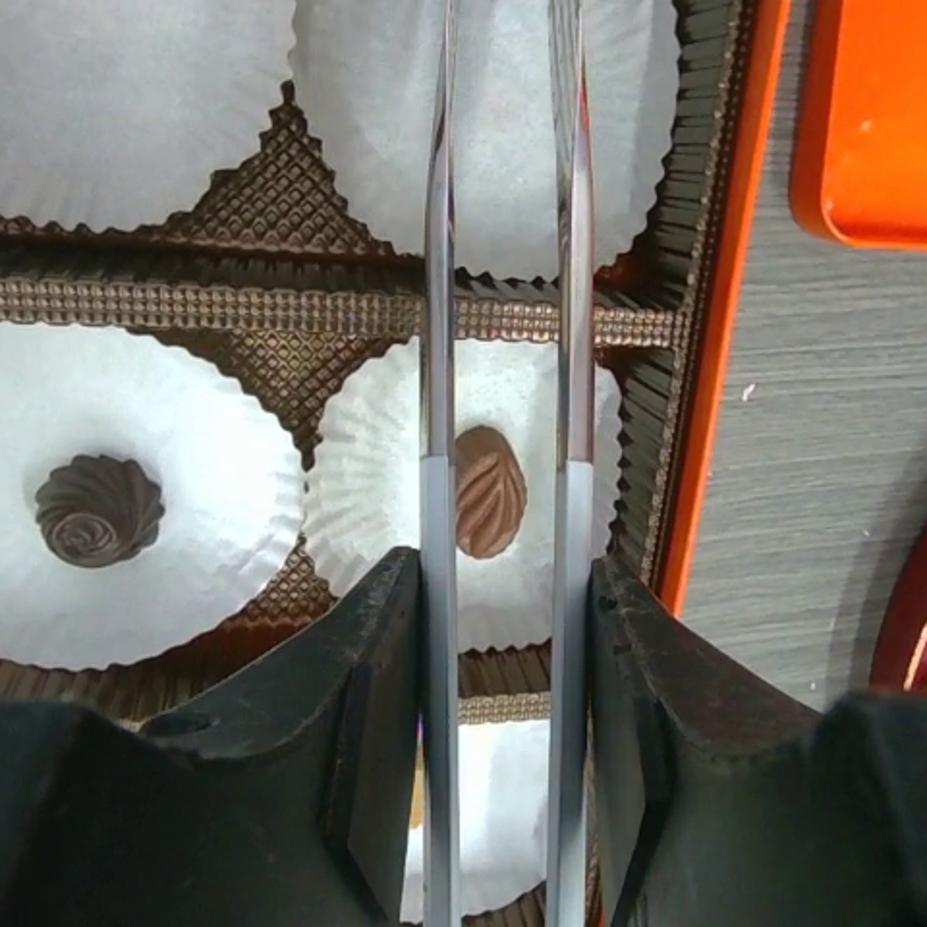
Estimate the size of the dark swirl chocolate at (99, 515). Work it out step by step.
Actual size ≈ 2.7 cm
Opposite edges: (99, 456), (99, 566)
Size in pixels = 566 - 456 = 110 px
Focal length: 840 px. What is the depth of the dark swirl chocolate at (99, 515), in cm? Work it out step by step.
Depth = focal length × actual size / size in pixels = 840 × 2.7 / 110 = 20.6 cm
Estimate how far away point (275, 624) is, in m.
0.23
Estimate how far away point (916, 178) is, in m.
0.25
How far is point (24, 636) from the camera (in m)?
0.21
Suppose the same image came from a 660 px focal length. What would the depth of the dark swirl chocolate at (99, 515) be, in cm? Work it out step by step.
Depth = focal length × actual size / size in pixels = 660 × 2.7 / 110 = 16.2 cm
